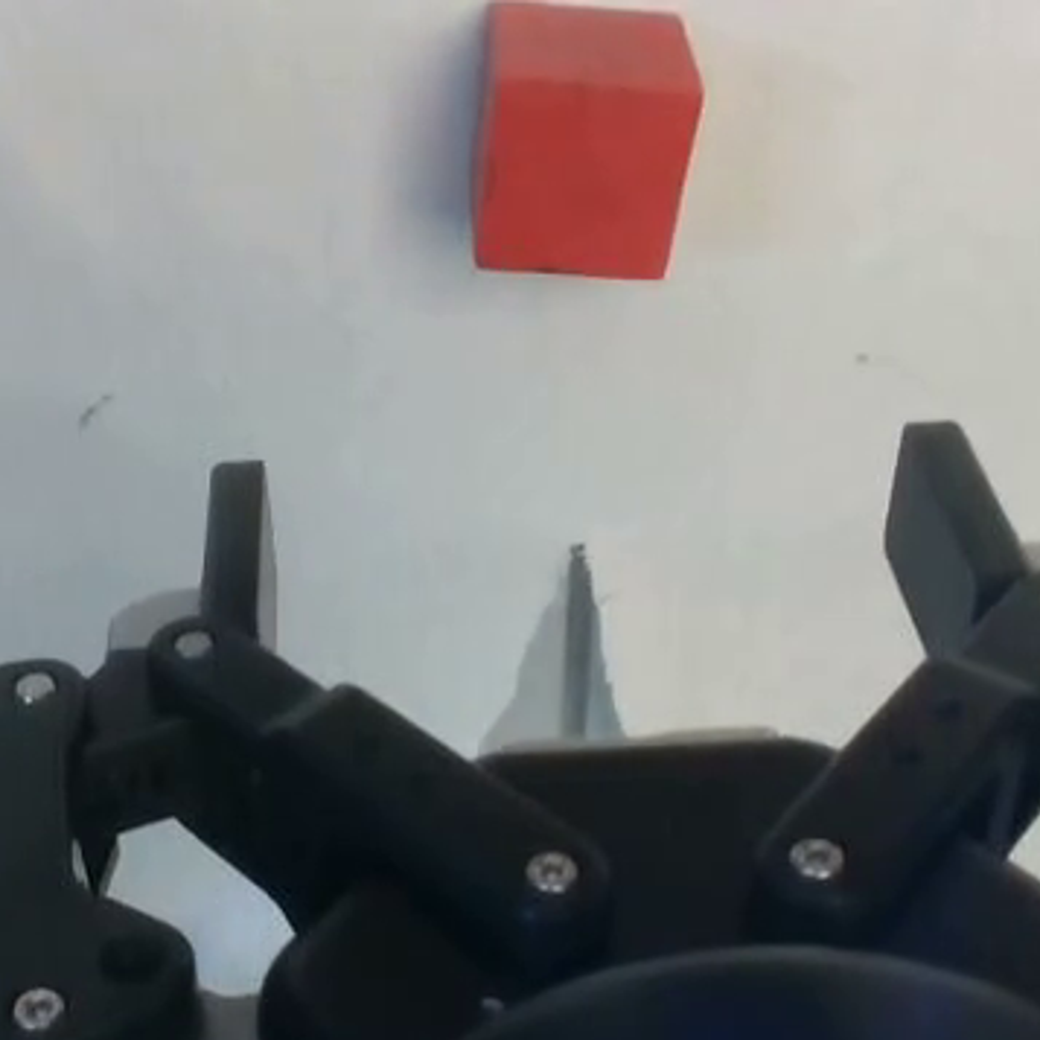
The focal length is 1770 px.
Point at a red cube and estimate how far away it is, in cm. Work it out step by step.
Pixel: (587, 135)
Edges: (476, 132), (691, 152)
Apparent span = √((691 - 476)² + (152 - 132)²) = 216 px
Actual span ≈ 5.1 cm
Distance from the camera = focal length × actual span / apparent span = 1770 × 5.1 / 216 = 41.8 cm
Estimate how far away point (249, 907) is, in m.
0.671
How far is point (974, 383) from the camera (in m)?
0.522
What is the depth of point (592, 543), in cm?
56.0
